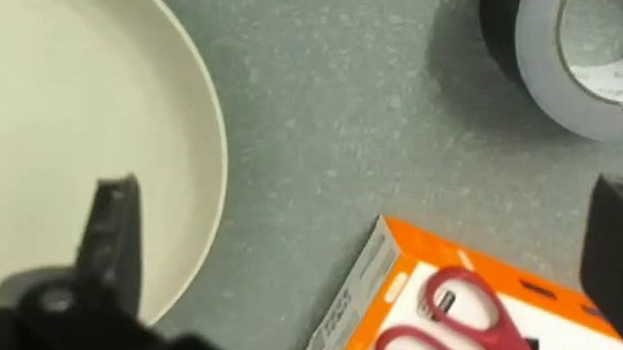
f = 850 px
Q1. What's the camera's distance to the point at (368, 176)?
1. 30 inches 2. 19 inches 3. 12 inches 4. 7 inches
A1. 2.

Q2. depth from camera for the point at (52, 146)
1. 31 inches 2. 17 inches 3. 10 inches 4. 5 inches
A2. 2.

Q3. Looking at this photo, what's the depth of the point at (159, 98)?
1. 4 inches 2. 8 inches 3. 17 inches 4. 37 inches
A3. 3.

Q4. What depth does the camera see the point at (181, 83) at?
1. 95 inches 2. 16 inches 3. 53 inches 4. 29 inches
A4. 2.

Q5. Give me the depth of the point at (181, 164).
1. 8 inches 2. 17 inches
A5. 2.

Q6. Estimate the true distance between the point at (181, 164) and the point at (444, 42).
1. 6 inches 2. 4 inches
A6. 1.

